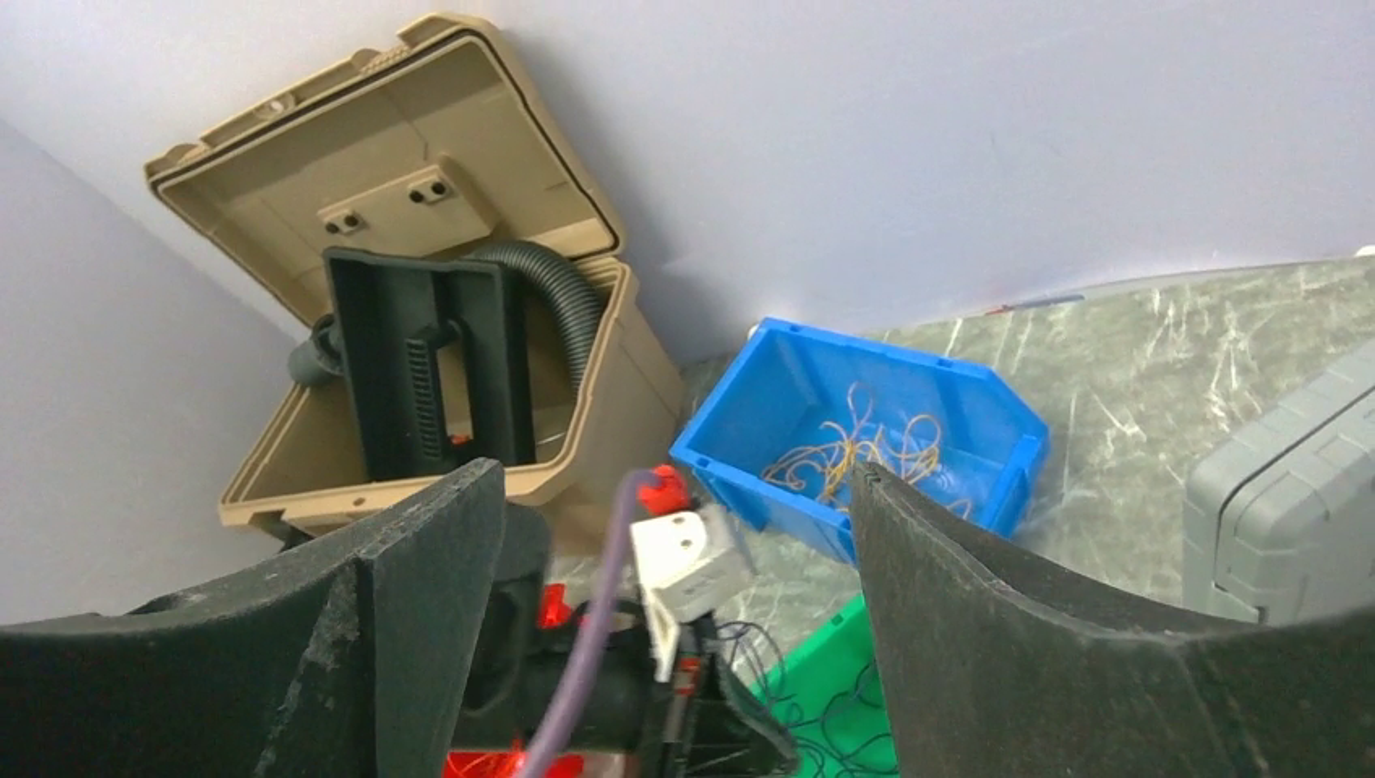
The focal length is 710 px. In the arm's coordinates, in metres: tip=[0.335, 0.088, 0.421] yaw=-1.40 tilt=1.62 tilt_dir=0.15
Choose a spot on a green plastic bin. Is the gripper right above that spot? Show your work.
Green plastic bin: at (827, 673)
Spot straight below the gripper: below the picture
Offset right in the picture ≈ -0.073 m
Offset up in the picture ≈ 0.097 m
Picture right, in the arm's axes = (cos(yaw), sin(yaw)) = (cos(-1.40), sin(-1.40)) = (0.170, -0.985)
Picture up, in the arm's axes = (-sin(yaw), cos(yaw)) = (0.985, 0.170)
Move = offset right · picture right + offset up · picture up = -0.073 · (0.170, -0.985) + 0.097 · (0.985, 0.170) = (0.083, 0.088) m
New position = tip + move = (0.335, 0.088) + (0.083, 0.088) = (0.418, 0.176) m
Length of the move = √(0.083² + 0.088²) = 0.121 m
Lined up (within 0.02 m)? 0.121 ≥ 0.02, so no
